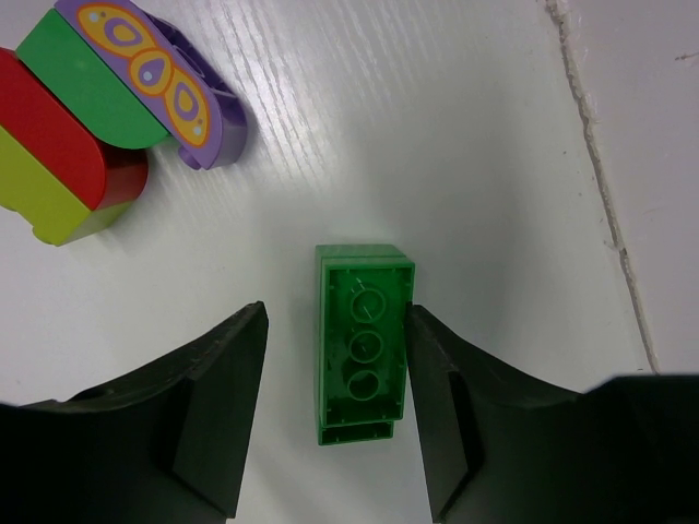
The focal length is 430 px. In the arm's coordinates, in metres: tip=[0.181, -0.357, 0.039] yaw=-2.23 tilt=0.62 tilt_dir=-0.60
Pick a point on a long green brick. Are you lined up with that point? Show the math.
Long green brick: at (365, 294)
Going straight down, the gripper lands at: (334, 314)
Error right in the picture ~ 0.011 m
Error up in the picture ~ 0.007 m
Picture right, in the arm's axes = (cos(yaw), sin(yaw)) = (cos(-2.23), sin(-2.23)) = (-0.612, -0.790)
Picture up, in the arm's axes = (-sin(yaw), cos(yaw)) = (0.790, -0.612)
Move = error right * picture right + error up * picture up = 0.011 * (-0.612, -0.790) + 0.007 * (0.790, -0.612) = (-0.001, -0.013) m
Target = tip + move = (0.181, -0.357) + (-0.001, -0.013) = (0.180, -0.370) m
Length of the move = sqrt((-0.001)**2 + (-0.013)**2) = 0.013 m
Lined up (within 0.02 m)? 0.013 < 0.02, so yes
